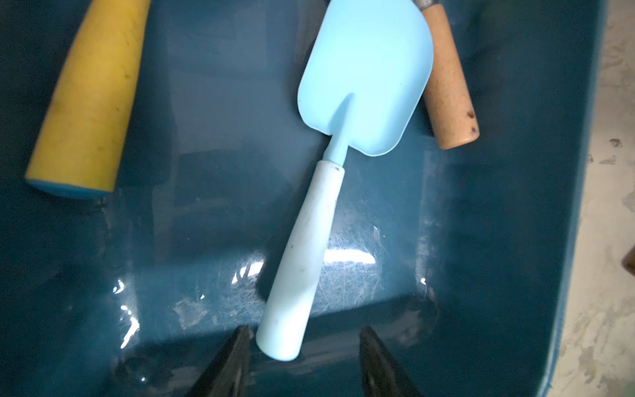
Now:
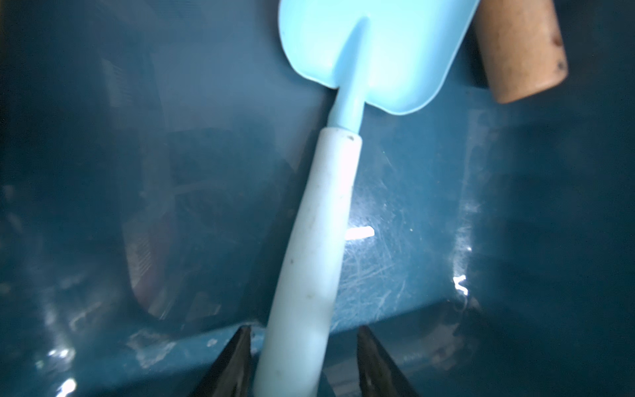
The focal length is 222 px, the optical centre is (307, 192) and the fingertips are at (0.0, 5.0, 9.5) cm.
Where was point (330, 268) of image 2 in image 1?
[318, 252]
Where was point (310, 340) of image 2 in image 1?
[300, 300]
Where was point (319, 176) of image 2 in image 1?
[315, 191]
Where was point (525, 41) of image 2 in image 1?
[451, 113]
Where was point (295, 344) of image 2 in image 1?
[289, 302]
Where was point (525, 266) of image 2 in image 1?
[463, 264]
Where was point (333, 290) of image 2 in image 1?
[319, 267]
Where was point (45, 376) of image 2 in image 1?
[118, 326]
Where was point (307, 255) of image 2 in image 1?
[302, 243]
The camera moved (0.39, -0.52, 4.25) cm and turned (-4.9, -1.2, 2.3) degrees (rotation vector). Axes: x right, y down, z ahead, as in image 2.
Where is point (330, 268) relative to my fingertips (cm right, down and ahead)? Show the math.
Match in image 1: (318, 252)
Lens distortion: small
Without the rotation = (318, 252) rotated by (4.9, 1.2, -2.3) degrees = (324, 232)
Shift in y = 232 - 268 = -36 px
Pixels from centre = 232 - 192 = 40 px
Depth = (focal length * move down - pixels from centre * move ahead) / shift = (222 * (-0.52) - 40 * 4.25) / (-36) = (-115.44 - 170) / (-36) = -285.44 / (-36) = 7.9 cm
Right of the camera ≈ 0.8 cm
Down from the camera ≈ 2.5 cm
From the fingertips = (right, down, depth) - fingertips = (0.8, 2.5, 7.9) - (0.0, 5.0, 9.5) = (0.8, -2.5, -1.6) cm
Between the fingers? no
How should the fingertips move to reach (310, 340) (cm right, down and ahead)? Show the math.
Match in image 1: (300, 300)
Lens distortion: small
Without the rotation = (300, 300) rotated by (4.9, 1.2, -2.3) degrees = (309, 277)
Shift in y = 277 - 340 = -63 px
Pixels from centre = 277 - 192 = 85 px
Depth = (focal length * move down - pixels from centre * move ahead) / shift = (222 * (-0.52) - 85 * 4.25) / (-63) = (-115.44 - 361.25) / (-63) = -476.69 / (-63) = 7.6 cm
Right of the camera ≈ 0.1 cm
Down from the camera ≈ 4.7 cm
From the fingertips = (right, down, depth) - fingertips = (0.1, 4.7, 7.6) - (0.0, 5.0, 9.5) = (0.1, -0.3, -1.9) cm
Between the fingers? maybe
